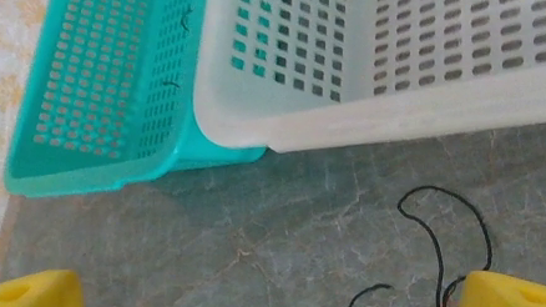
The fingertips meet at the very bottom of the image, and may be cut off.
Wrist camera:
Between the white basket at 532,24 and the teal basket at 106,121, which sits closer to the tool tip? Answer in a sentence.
It would be the white basket.

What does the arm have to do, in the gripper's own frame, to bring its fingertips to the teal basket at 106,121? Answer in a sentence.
The gripper should go 16.3 cm to the left, 14.9 cm down and 36.1 cm forward.

